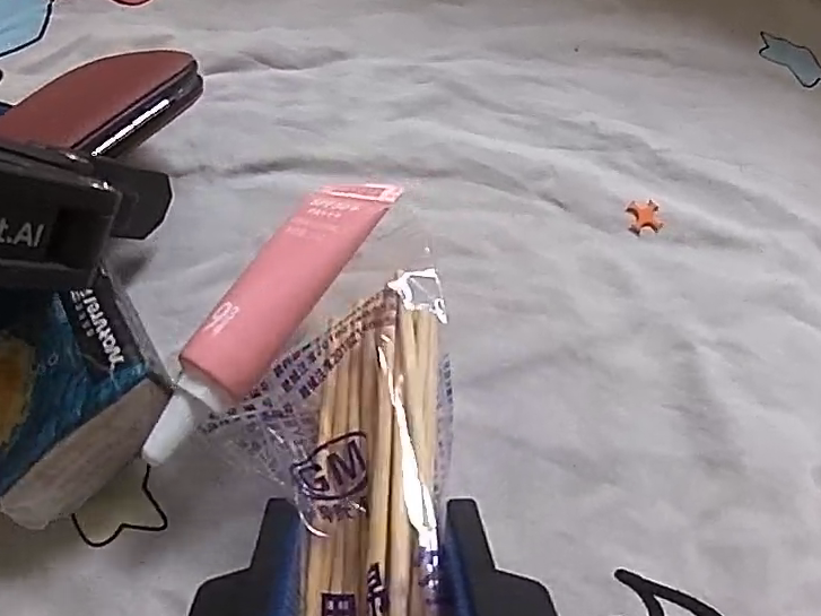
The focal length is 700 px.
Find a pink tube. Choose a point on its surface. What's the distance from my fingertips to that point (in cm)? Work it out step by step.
Where the fingertips would meet: pixel (373, 537), depth: about 12.9 cm
Pink tube: pixel (306, 253), depth: about 13.7 cm
Ahead = object depth - fingertip depth = 13.7 - 12.9 = 0.8 cm
Right of the fingertips: about -1.3 cm
Down from the fingertips: about -5.5 cm
Total distance = sqrt(ahead^2 + right^2 + down^2) = sqrt(0.8^2 + (-1.3)^2 + (-5.5)^2) = 5.7 cm
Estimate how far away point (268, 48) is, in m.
0.222
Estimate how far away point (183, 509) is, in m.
0.152
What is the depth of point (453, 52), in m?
0.218
